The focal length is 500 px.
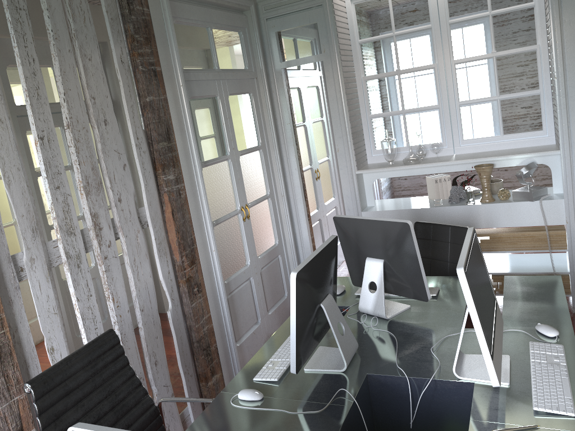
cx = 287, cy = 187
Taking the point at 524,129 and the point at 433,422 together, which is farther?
the point at 524,129

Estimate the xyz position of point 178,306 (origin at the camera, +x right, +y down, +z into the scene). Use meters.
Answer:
(-0.65, 0.71, 2.97)

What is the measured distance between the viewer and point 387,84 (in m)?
4.19

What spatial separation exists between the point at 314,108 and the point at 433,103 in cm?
151

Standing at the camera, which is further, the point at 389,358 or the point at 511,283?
the point at 511,283

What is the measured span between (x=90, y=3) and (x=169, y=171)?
234cm

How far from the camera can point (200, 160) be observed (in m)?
3.33

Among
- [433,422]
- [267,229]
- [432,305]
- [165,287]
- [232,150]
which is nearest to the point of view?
[433,422]

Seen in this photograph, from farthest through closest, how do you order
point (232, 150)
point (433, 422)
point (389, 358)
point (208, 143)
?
point (232, 150) > point (208, 143) > point (389, 358) > point (433, 422)

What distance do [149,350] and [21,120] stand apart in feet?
7.20

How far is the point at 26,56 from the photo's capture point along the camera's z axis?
218cm

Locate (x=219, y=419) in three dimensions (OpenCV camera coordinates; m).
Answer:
(-0.25, 0.85, 1.82)

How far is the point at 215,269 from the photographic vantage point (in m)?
3.26

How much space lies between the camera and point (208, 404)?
10.2 ft

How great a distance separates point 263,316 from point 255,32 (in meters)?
2.28

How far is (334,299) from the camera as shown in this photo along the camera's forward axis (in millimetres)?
2208

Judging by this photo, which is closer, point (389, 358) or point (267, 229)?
point (389, 358)

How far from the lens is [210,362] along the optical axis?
315 centimetres

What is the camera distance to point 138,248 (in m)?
2.72

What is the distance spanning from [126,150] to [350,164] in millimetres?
2169

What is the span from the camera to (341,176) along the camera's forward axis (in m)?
4.15

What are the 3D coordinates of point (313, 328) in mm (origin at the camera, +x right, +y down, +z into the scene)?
(101, 556, 1961)

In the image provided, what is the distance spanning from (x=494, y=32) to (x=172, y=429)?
3527mm
